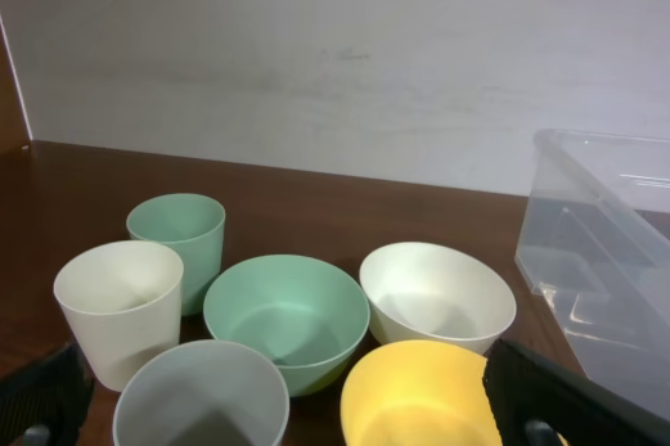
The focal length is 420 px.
Input: to reach the container at (619, 242) do the jaws go right? (Y/N)
Output: Y
Input: Does the grey cup at (202, 397) appear on the left or right relative to the tool tip?
Output: Left
Input: Along the viewing direction, how far away is the container at (619, 242)?
Output: 0.272 meters
